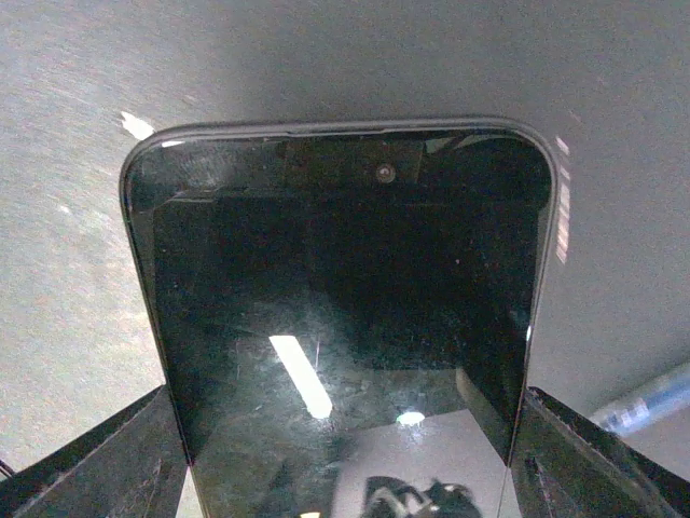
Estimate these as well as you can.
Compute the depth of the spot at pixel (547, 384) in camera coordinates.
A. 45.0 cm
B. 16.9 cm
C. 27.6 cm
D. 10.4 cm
B

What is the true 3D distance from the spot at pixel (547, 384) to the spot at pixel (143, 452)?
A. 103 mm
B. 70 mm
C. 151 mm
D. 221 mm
C

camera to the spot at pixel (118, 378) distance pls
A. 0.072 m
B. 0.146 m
B

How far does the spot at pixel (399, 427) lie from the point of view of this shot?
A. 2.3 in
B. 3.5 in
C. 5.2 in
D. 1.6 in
B

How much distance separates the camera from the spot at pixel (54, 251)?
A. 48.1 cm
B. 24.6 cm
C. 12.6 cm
C

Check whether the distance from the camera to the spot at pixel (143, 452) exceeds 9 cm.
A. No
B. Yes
A

